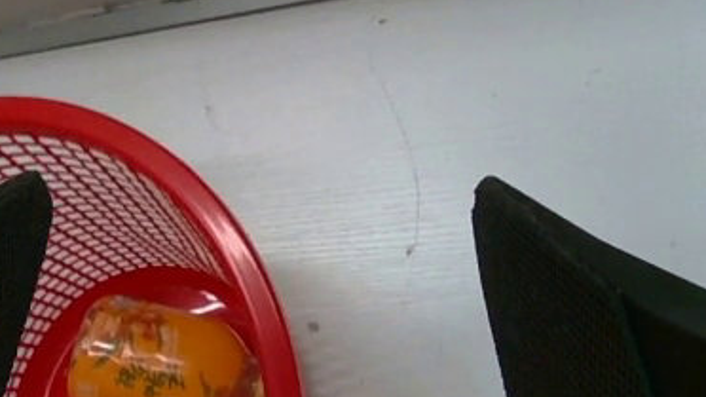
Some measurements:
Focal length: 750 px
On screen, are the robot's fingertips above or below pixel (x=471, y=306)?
Above.
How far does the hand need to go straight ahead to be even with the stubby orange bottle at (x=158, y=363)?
6.2 centimetres.
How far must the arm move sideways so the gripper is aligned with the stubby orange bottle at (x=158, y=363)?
Left by 6.5 centimetres.
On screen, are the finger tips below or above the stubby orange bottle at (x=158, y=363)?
Above.
